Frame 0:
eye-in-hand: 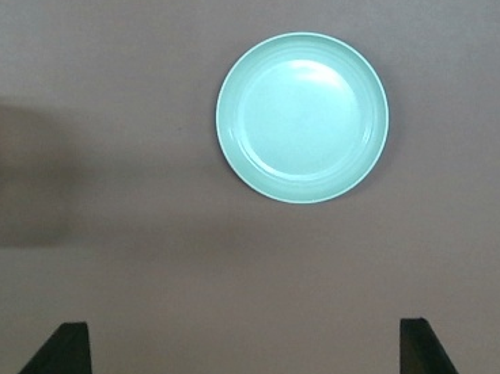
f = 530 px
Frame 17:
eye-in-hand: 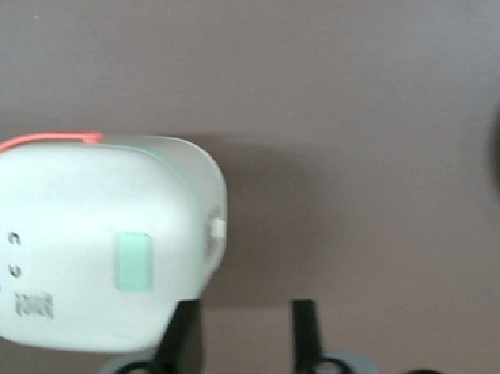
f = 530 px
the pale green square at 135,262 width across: 0.027 m
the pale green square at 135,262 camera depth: 0.382 m
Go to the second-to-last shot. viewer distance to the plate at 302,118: 0.614 m
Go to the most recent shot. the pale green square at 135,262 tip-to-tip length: 0.044 m
